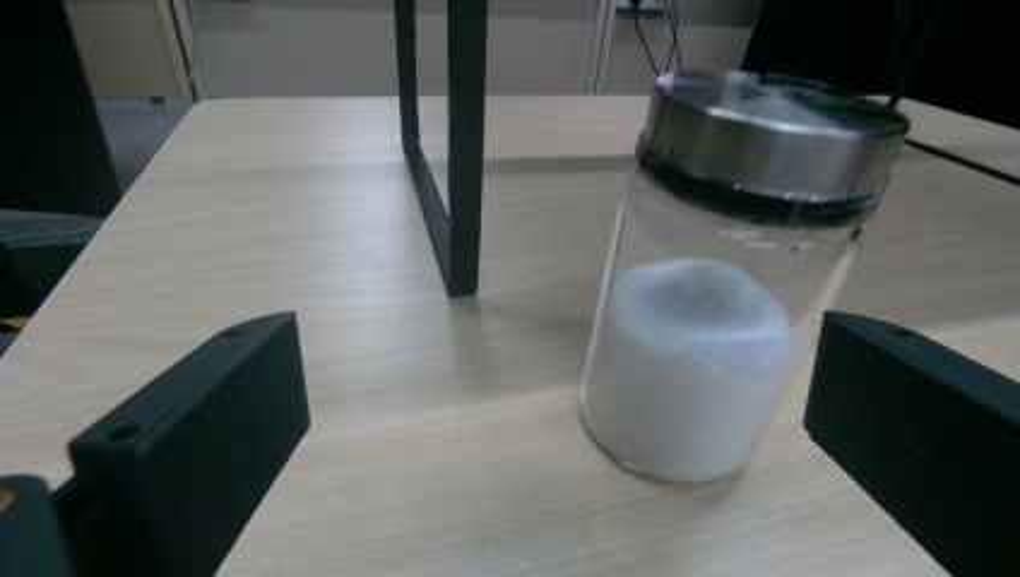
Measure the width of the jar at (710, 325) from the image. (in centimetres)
My estimate is 4.9 cm.
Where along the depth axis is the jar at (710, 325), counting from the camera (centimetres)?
The camera is 11.7 cm from the jar at (710, 325).
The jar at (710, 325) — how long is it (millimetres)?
It measures roughly 107 mm.
